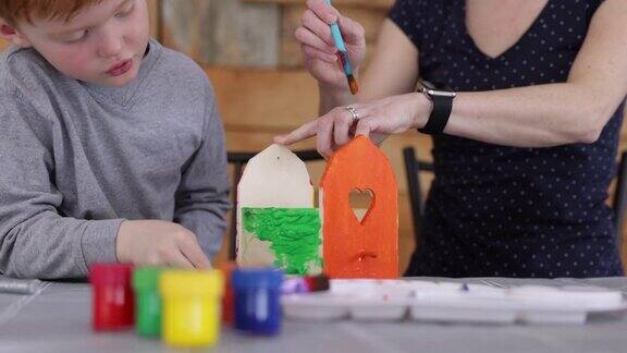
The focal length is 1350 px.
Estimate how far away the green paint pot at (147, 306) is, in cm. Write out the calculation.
Endpoints: (148, 265), (146, 336)
Physical size ≈ 4.3 cm
Apparent size = √((148 − 146)² + (336 − 265)²) = 71 px
Distance = focal length × physical size ÷ apparent size = 1350 × 4.3 ÷ 71 = 81.8 cm
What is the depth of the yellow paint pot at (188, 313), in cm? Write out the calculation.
Endpoints: (191, 270), (191, 347)
Physical size ≈ 4.4 cm
Apparent size = 347 − 270 = 77 px
Distance = focal length × physical size ÷ apparent size = 1350 × 4.4 ÷ 77 = 77.1 cm
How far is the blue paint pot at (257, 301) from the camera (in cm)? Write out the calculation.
Endpoints: (257, 267), (257, 335)
Physical size ≈ 4.1 cm
Apparent size = 335 − 267 = 68 px
Distance = focal length × physical size ÷ apparent size = 1350 × 4.1 ÷ 68 = 81.4 cm
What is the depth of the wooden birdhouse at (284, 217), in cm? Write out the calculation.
Endpoints: (284, 146), (284, 271)
Physical size ≈ 9.7 cm
Apparent size = 271 − 146 = 125 px
Distance = focal length × physical size ÷ apparent size = 1350 × 9.7 ÷ 125 = 104.8 cm
